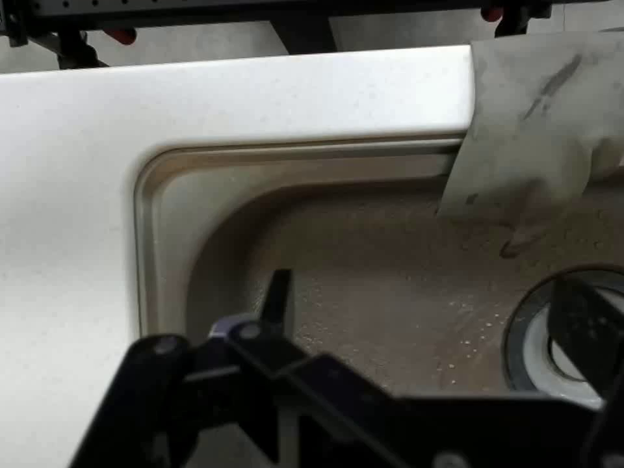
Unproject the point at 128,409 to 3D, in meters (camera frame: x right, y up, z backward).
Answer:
(-0.034, -0.032, -0.090)

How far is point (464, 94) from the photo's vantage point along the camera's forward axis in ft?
1.06

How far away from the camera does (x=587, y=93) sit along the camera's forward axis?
31.0cm

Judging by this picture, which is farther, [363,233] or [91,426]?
[363,233]

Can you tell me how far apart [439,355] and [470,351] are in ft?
0.12

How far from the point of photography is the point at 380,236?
531 mm

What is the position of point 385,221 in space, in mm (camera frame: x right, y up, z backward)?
(83, 14, -528)

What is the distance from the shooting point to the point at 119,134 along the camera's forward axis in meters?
0.36

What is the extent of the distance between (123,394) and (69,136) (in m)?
0.32

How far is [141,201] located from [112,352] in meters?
0.12

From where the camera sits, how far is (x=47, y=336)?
1.227 ft

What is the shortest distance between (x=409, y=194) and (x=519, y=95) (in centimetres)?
21.5

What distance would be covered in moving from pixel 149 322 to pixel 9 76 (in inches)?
8.28

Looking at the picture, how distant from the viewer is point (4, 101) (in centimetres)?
36.8

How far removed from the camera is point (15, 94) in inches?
14.43

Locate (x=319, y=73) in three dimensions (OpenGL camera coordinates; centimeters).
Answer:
(0.6, 11.3, -33.4)

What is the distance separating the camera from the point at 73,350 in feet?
1.22

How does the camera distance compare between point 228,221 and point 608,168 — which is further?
point 228,221

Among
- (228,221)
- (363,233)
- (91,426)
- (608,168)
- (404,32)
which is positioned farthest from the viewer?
(404,32)

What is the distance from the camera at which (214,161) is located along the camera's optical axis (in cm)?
36.1

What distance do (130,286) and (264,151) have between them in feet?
0.47

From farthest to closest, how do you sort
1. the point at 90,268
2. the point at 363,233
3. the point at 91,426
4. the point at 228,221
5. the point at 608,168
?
the point at 363,233
the point at 228,221
the point at 90,268
the point at 608,168
the point at 91,426
